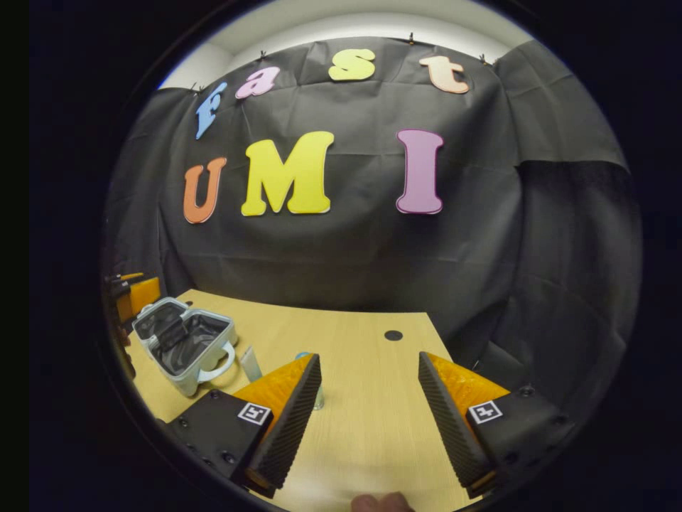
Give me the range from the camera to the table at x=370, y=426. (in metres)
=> 0.299 m.
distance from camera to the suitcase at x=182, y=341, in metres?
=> 0.493 m.
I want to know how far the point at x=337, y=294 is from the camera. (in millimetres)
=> 792 mm.
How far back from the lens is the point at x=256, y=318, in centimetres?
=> 72.0 cm.
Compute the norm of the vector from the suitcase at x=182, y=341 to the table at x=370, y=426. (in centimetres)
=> 53.5 cm.
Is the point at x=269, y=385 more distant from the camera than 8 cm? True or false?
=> True.
